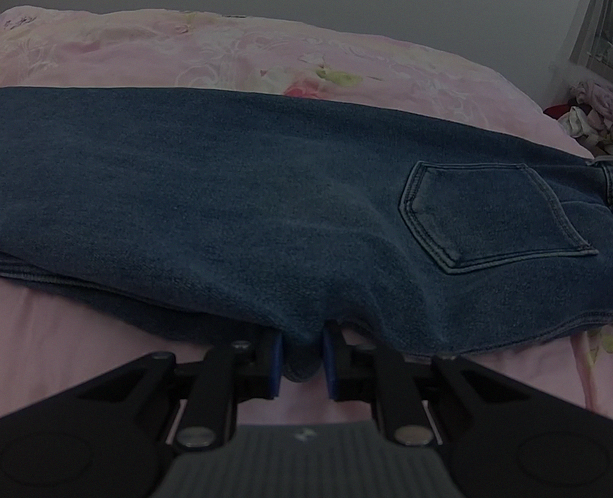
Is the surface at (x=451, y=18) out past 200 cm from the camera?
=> no
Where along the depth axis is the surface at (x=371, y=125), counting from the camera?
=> ~32.1 cm
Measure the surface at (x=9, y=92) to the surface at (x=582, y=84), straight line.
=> ~218.0 cm
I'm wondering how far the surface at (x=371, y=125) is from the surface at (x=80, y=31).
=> ~55.1 cm
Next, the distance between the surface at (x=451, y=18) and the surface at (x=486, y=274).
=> ~172.3 cm
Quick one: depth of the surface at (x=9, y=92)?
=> ~27.2 cm
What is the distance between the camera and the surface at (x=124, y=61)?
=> ~39.3 cm
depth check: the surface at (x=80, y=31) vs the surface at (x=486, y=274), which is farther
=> the surface at (x=80, y=31)
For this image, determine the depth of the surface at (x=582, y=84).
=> ~136.7 cm
